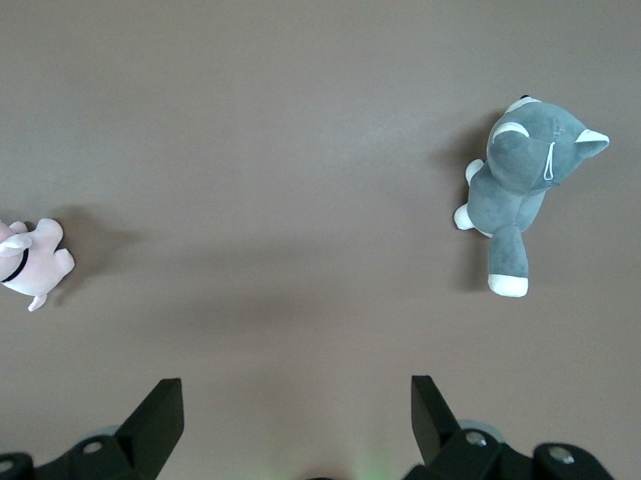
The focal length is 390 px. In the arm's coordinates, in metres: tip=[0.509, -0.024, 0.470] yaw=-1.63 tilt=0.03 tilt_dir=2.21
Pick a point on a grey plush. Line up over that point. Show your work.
Grey plush: pixel (526, 179)
Where the gripper would land: (320, 238)
Gap right in the picture ≈ 0.265 m
Gap up in the picture ≈ 0.090 m
Picture right, in the arm's axes = (cos(yaw), sin(yaw)) = (cos(-1.63), sin(-1.63)) = (-0.059, -0.998)
Picture up, in the arm's axes = (-sin(yaw), cos(yaw)) = (0.998, -0.059)
Move = gap right × picture right + gap up × picture up = 0.265 × (-0.059, -0.998) + 0.090 × (0.998, -0.059) = (0.074, -0.270) m
Target = tip + move = (0.509, -0.024) + (0.074, -0.270) = (0.583, -0.294) m
Distance to move = √(0.074² + (-0.270)²) = 0.280 m
Lined up before moving (within 0.02 m)? 0.280 ≥ 0.02, so no
